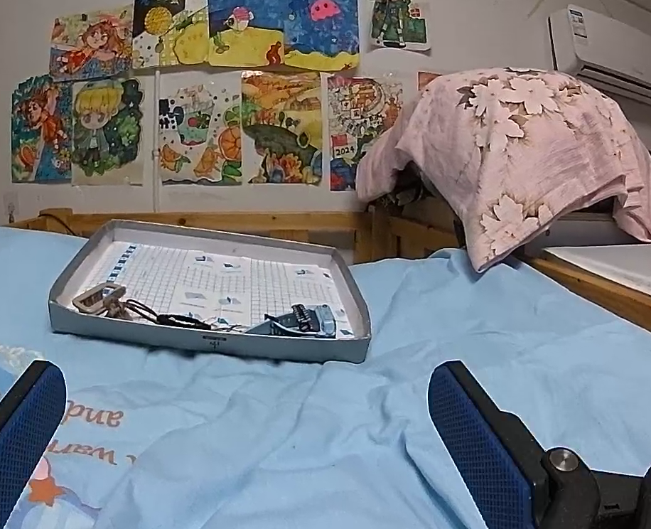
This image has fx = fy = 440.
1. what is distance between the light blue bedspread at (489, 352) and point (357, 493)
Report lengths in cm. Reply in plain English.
Taking depth into account, the light blue bedspread at (489, 352) and point (357, 493) are 21.5 centimeters apart.
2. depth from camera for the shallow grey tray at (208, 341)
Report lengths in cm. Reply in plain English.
Along the camera's viewing axis, the shallow grey tray at (208, 341) is 42.1 centimeters out.
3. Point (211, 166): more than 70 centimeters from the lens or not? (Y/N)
Y.
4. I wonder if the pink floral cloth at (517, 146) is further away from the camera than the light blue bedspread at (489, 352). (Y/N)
Y.
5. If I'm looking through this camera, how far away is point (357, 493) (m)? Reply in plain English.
In camera coordinates, point (357, 493) has a depth of 0.220 meters.
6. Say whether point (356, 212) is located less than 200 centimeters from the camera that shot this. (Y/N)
Y.
